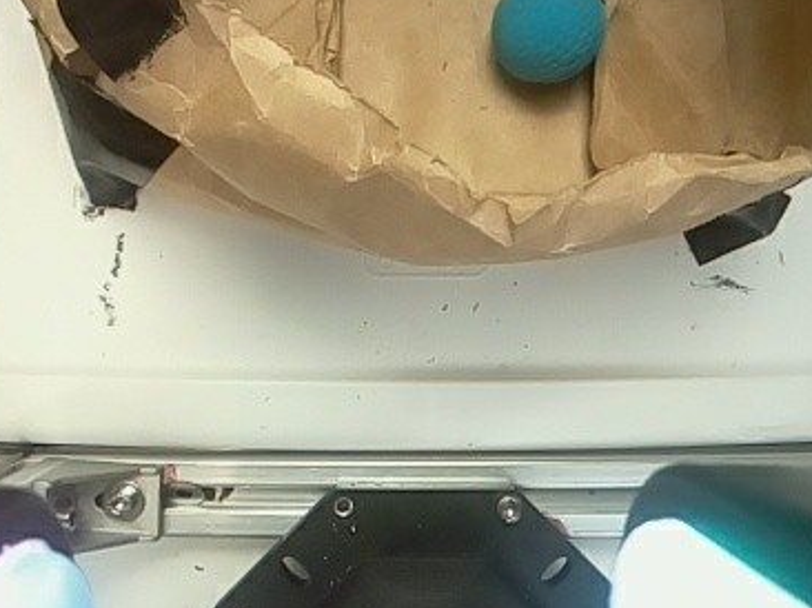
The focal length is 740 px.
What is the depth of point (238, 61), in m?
0.164
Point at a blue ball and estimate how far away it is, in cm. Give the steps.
Pixel: (549, 21)
Endpoints: (493, 27), (604, 27)
Size in pixels = 604 − 493 = 111 px
Physical size ≈ 3.8 cm
Distance from the camera = focal length × physical size / size in pixels = 740 × 3.8 / 111 = 25.3 cm
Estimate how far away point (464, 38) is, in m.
0.288
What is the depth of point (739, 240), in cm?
26.0
